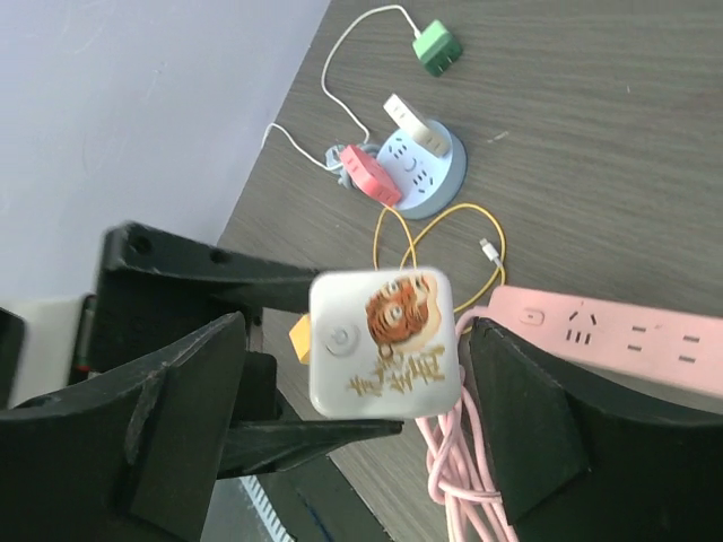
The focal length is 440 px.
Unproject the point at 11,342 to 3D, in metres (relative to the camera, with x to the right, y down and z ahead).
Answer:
(-0.129, 0.026, 0.161)

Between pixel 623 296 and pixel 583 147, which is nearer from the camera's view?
pixel 623 296

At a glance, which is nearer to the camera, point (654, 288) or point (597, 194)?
point (654, 288)

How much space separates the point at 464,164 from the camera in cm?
43.9

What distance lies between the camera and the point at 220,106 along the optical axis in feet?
2.417

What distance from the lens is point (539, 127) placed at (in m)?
0.398

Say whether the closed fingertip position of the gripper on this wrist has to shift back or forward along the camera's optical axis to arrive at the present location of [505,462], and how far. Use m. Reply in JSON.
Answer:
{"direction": "back", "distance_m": 0.039}

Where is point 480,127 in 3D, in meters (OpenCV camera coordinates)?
(0.118, -0.144, 0.443)

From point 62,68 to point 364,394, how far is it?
2.225ft

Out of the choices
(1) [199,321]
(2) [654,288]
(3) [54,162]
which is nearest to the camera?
(1) [199,321]

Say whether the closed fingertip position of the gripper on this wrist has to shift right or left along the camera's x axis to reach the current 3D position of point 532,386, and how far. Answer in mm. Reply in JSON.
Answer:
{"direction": "right", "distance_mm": 39}

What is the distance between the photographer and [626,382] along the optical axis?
30.4 centimetres

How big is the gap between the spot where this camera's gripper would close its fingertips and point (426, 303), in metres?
0.034

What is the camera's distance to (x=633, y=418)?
0.062m

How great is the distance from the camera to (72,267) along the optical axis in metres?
0.709

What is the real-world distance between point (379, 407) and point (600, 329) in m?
0.208

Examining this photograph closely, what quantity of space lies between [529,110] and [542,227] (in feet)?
0.389

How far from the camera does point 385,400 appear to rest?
159 millimetres

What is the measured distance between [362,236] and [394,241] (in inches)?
2.04

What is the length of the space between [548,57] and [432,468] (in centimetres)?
37.9

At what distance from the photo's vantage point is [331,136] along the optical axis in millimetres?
611

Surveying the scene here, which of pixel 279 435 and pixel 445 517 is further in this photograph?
pixel 445 517

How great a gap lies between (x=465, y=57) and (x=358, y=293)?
40.6cm

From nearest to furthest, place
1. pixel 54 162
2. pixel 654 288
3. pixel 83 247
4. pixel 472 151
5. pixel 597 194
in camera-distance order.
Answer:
1. pixel 654 288
2. pixel 597 194
3. pixel 472 151
4. pixel 54 162
5. pixel 83 247

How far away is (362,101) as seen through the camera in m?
0.582

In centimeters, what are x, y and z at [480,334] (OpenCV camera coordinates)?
(3.6, 2.0, 13.5)

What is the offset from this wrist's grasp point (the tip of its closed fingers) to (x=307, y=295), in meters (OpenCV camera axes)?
(-0.024, -0.006, 0.065)
